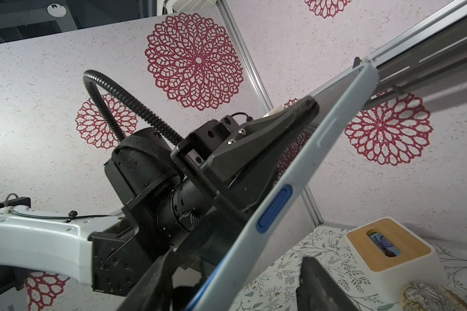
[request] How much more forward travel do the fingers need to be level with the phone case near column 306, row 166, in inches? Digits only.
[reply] 0.5
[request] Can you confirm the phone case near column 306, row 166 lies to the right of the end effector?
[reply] Yes.
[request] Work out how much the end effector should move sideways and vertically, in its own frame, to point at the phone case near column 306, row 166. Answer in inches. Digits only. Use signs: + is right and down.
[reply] (1.0, -1.7)
